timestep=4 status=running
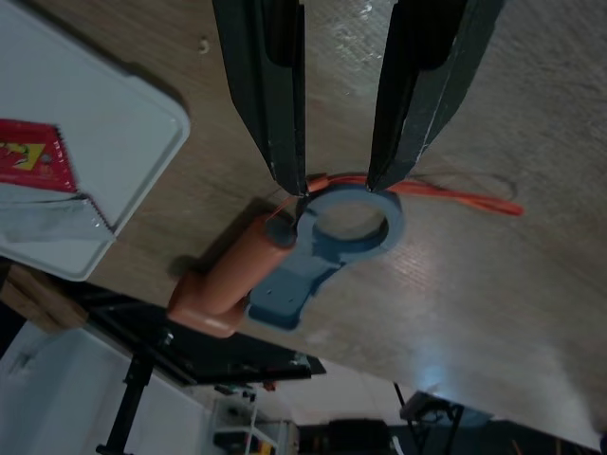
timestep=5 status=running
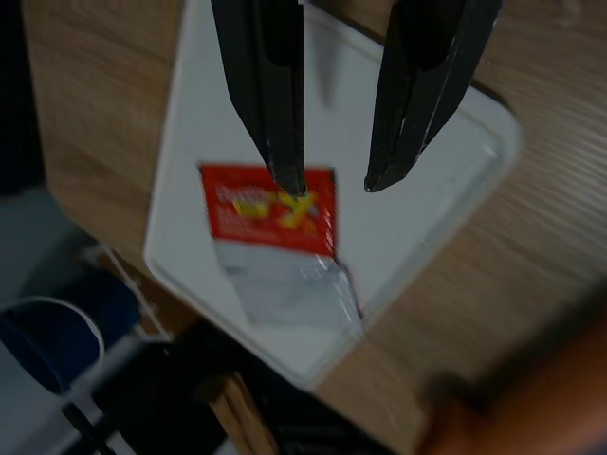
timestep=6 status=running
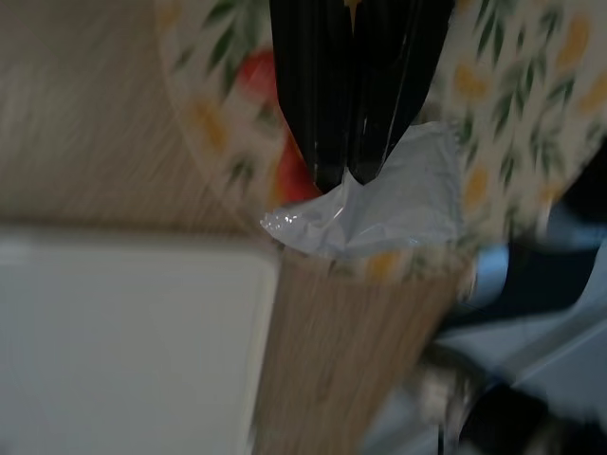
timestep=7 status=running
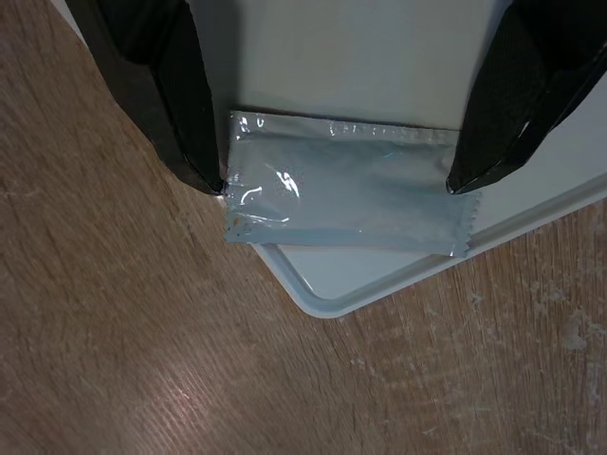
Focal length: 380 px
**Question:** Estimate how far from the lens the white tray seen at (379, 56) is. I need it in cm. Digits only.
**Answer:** 9.6

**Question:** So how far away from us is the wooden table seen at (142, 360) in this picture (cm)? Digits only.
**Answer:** 16.3

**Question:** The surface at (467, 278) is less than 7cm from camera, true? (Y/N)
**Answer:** N

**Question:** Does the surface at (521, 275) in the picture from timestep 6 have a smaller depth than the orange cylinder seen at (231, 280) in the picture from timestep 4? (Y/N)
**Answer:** Y

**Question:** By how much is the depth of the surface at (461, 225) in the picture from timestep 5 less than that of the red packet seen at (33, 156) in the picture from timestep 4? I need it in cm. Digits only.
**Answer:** 3.7

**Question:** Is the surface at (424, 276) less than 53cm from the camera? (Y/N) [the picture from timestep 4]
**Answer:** Y

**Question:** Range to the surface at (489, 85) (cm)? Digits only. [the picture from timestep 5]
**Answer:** 13.2

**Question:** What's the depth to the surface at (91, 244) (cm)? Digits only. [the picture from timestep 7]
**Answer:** 13.6

